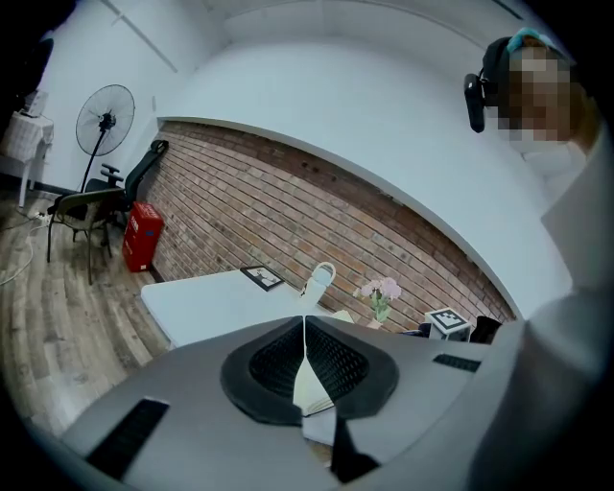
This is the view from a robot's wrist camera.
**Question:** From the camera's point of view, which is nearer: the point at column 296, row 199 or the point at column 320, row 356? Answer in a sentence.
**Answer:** Looking at the point at column 296, row 199 and the point at column 320, row 356, the camera sits closer to the point at column 320, row 356.

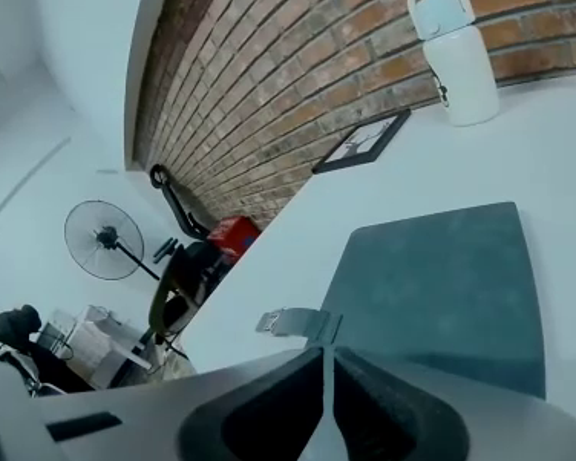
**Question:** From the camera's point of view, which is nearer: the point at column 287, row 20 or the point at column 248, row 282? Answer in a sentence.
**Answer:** Looking at the point at column 287, row 20 and the point at column 248, row 282, the camera sits closer to the point at column 248, row 282.

